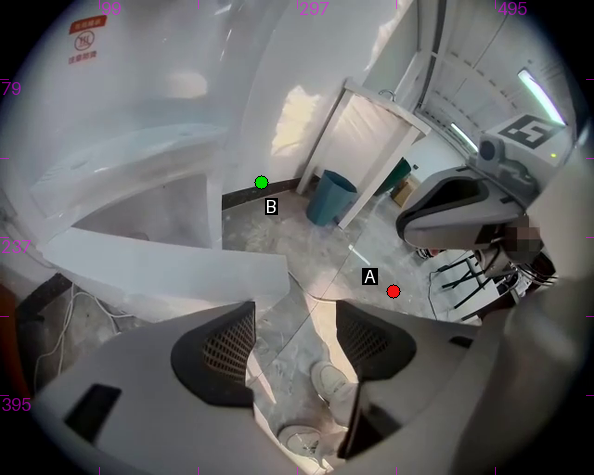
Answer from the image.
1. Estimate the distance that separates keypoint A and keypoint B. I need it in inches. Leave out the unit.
41.2
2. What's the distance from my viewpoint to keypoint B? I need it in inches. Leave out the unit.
28.9
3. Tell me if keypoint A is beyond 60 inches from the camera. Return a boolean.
False
